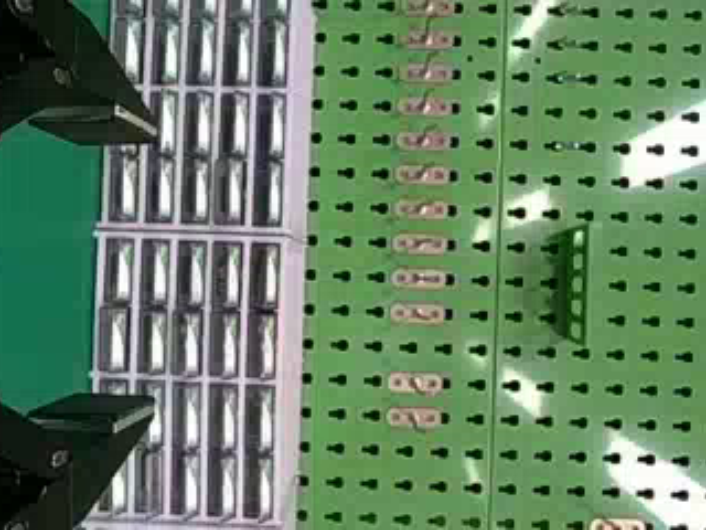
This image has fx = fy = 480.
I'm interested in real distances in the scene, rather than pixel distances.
Q: Please determine how far apart the spot at pixel column 662, row 493 and the spot at pixel column 29, row 394 are. Answer in a sentence.
A: They're about 0.802 metres apart.
Q: Please determine how far apart the spot at pixel column 131, row 288 and the spot at pixel column 587, row 297 are. Answer in a sentence.
A: They're about 0.551 metres apart.
Q: Please determine how far apart the spot at pixel column 184, row 221 and the spot at pixel column 671, row 226 are. Answer in a sentence.
A: They're about 0.661 metres apart.
Q: distance from camera to the spot at pixel column 184, row 221? Answer in a sentence.
A: The camera is 0.550 metres from the spot at pixel column 184, row 221.
Q: Are the camera and the spot at pixel column 541, row 504 separated by more than 0.9 metres? Answer yes or no.
A: no
Q: The spot at pixel column 29, row 394 — depth? Answer in a sentence.
A: The depth is 0.457 metres.
Q: Which is more close to camera, the spot at pixel column 662, row 493 or the spot at pixel column 131, row 288? Tell me briefly.
A: The spot at pixel column 131, row 288, I think.
